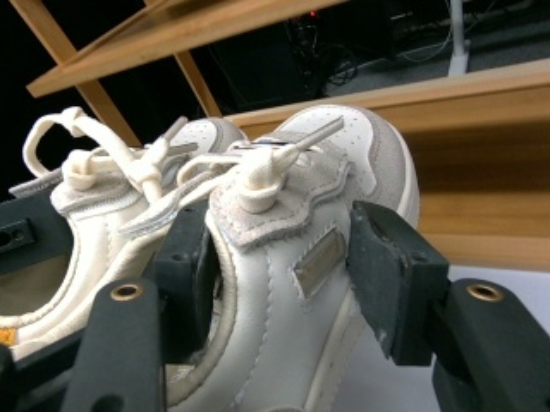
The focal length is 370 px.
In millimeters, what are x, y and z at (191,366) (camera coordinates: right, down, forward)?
(-18, 34, 77)

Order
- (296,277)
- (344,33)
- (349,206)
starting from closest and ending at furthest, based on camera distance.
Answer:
(296,277), (349,206), (344,33)

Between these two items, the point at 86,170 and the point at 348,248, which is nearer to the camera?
the point at 348,248

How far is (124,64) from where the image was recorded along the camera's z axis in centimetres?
23.3

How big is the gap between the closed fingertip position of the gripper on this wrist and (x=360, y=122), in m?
0.067

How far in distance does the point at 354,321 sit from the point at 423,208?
8.76 inches

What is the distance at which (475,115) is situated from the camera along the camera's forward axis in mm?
357

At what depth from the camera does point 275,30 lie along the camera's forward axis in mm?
1617

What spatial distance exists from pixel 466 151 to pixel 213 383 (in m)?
0.316

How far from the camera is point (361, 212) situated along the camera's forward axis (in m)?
0.095

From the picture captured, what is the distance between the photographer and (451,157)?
1.077ft

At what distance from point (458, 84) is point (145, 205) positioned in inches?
14.89

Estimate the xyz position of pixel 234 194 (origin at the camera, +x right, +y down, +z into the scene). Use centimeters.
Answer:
(-1.0, -0.3, 9.3)

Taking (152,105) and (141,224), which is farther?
(152,105)

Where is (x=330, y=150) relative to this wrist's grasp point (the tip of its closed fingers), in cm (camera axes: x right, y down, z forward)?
(1.7, -2.6, 1.7)

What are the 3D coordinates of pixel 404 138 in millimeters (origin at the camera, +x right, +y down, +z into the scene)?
(125, -66, 369)

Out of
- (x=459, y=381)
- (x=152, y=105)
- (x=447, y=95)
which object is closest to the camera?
(x=459, y=381)

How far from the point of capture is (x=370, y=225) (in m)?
0.087

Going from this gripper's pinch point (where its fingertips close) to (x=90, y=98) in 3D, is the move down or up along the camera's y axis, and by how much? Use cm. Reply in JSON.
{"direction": "up", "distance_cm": 10.6}

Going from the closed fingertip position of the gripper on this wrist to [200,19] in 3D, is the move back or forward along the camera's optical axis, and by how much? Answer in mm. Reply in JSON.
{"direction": "forward", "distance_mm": 108}

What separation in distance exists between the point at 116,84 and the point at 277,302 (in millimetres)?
1538

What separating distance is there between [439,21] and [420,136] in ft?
6.296

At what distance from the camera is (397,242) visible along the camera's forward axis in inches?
3.10

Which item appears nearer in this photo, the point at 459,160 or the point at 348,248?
the point at 348,248

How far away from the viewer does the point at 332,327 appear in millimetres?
90

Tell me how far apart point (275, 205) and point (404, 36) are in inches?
87.05

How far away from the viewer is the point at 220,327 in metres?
0.079
